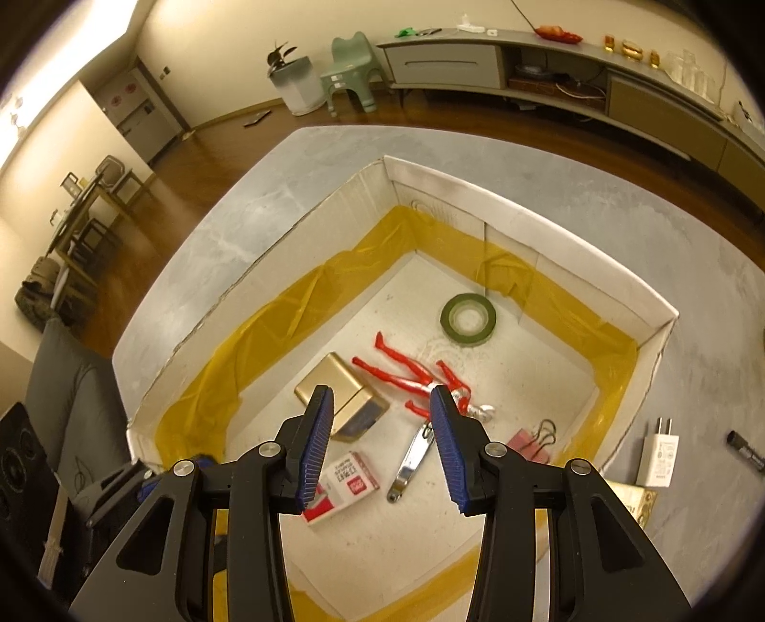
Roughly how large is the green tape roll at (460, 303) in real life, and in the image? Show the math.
Real size ≈ 4.8 cm
Edges: (444, 306), (493, 331)
Size in pixels = √((493 − 444)² + (331 − 306)²) = 55 px
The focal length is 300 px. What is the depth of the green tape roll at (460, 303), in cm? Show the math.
Depth = focal length × real size / size in pixels = 300 × 4.8 / 55 = 26.2 cm
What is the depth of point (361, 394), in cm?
20.2
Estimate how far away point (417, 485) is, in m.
0.20
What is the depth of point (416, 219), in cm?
24.0
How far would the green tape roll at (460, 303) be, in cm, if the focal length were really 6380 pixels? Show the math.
Depth = focal length × real size / size in pixels = 6380 × 4.8 / 55 = 556.8 cm
